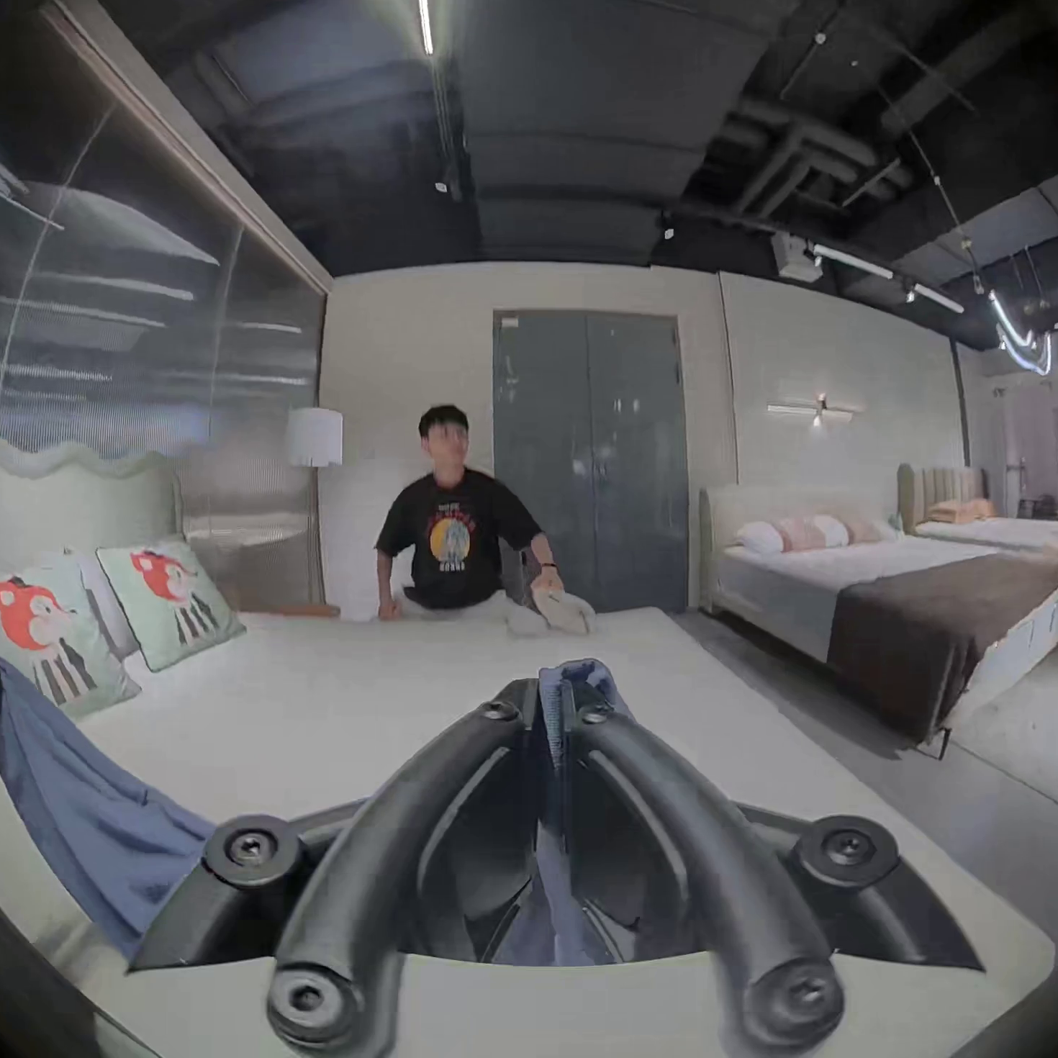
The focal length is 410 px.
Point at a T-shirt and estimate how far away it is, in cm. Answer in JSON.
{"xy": [455, 526], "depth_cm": 153.6}
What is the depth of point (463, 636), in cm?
118.4
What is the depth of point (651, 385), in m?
2.981
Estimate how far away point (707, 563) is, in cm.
291.4
